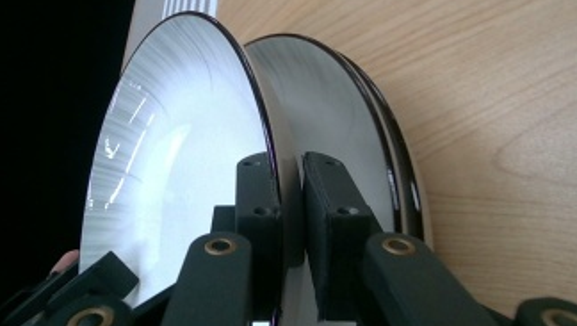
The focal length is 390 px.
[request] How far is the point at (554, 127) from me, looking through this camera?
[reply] About 108 mm
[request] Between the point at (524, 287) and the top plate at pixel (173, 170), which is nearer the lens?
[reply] The point at (524, 287)
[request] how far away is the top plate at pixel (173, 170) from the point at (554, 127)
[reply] About 158 mm
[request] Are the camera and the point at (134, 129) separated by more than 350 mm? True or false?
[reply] False
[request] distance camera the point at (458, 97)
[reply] About 131 mm
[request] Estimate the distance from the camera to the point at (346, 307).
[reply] About 78 mm
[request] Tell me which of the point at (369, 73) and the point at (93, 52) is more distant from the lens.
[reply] The point at (93, 52)
